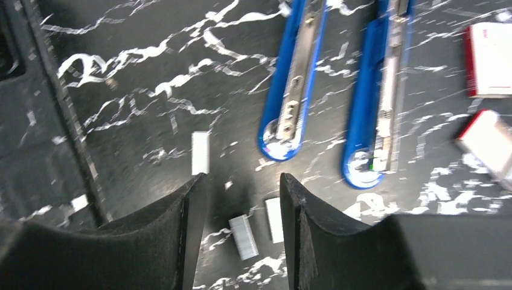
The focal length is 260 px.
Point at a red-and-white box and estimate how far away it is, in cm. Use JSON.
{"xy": [488, 39], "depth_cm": 24.5}
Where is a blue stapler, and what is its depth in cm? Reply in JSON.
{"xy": [285, 113], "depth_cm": 19.8}
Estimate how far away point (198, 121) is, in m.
0.221
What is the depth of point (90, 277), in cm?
4.9
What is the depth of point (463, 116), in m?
0.246
